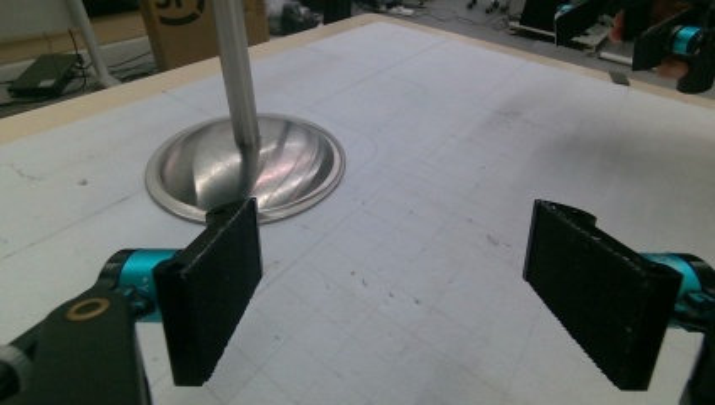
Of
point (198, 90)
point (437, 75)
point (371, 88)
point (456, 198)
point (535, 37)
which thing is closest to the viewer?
point (456, 198)

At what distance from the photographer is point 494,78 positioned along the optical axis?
0.472m

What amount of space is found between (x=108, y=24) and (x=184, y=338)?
8.573 ft

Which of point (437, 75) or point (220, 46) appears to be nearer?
point (220, 46)

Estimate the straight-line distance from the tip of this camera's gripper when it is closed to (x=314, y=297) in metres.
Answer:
0.101

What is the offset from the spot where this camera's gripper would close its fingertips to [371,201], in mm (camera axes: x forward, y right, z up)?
(151, 1, 8)

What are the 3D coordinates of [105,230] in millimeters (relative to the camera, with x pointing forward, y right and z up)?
(225, -156, -17)

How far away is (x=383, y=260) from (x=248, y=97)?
0.146 meters

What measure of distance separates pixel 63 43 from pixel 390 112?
2.303 metres

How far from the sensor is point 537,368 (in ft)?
0.579

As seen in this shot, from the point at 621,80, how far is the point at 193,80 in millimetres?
564

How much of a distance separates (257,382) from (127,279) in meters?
0.107

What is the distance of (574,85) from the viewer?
0.475 meters

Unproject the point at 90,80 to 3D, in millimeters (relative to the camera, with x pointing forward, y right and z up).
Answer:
(1789, -1319, 604)

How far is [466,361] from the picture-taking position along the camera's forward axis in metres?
0.177

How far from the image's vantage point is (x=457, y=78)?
0.463 meters

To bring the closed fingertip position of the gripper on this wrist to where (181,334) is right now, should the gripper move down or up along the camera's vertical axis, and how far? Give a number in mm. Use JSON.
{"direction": "down", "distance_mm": 18}

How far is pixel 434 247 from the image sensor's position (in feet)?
0.768

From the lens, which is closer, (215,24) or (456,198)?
(215,24)

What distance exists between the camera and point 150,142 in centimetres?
30.4

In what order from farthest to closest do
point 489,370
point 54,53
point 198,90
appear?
point 54,53 > point 198,90 > point 489,370

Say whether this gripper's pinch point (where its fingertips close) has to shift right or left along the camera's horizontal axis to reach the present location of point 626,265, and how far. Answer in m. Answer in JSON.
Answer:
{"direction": "right", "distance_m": 0.039}

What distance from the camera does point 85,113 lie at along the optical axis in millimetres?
335

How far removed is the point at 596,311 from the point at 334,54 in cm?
48.5

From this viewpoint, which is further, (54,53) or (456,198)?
(54,53)

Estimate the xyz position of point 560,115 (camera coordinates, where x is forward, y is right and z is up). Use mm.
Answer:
(400, 223, 96)

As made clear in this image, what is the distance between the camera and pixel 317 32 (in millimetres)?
571
